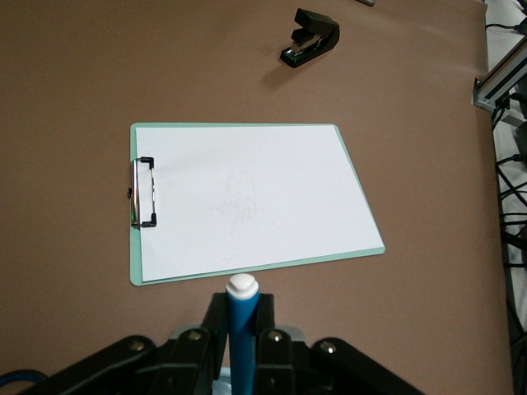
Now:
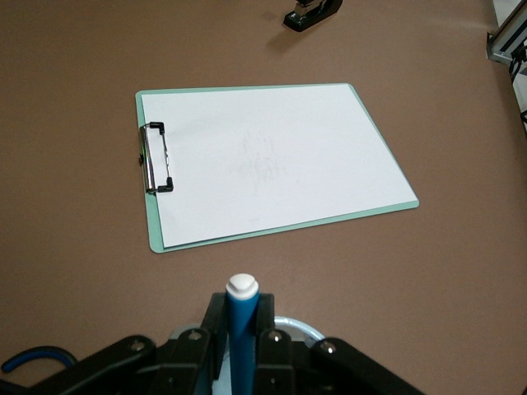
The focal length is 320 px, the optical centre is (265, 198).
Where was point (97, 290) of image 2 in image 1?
[78, 318]
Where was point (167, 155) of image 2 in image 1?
[154, 191]
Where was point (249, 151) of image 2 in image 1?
[231, 190]
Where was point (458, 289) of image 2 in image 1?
[409, 335]
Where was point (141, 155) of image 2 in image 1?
[129, 189]
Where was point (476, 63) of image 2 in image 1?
[460, 109]
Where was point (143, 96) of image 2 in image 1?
[137, 129]
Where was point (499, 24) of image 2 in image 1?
[488, 70]
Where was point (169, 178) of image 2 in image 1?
[153, 214]
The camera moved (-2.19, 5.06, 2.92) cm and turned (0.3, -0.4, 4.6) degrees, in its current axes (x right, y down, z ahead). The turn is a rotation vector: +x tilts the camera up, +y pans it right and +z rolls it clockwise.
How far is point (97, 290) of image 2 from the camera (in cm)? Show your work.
Match in image 1: (78, 318)
Lens distortion: small
Without the rotation = (78, 318) rotated by (-0.3, 0.4, -4.6) degrees = (91, 334)
Parallax in y = 334 - 290 = 44 px
Pixels from centre = 334 - 198 = 136 px
Depth = (focal length * move down - pixels from centre * move ahead) / parallax = (320 * 5.06 - 136 * 2.92) / 44 = (1619.2 - 397.12) / 44 = 1222.08 / 44 = 27.8 cm
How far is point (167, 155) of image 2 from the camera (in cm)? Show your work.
Match in image 1: (154, 191)
Lens distortion: small
Without the rotation = (154, 191) rotated by (-0.3, 0.4, -4.6) degrees = (156, 202)
Parallax in y = 202 - 155 = 47 px
Pixels from centre = 202 - 198 = 4 px
Depth = (focal length * move down - pixels from centre * move ahead) / parallax = (320 * 5.06 - 4 * 2.92) / 47 = (1619.2 - 11.68) / 47 = 1607.52 / 47 = 34.2 cm
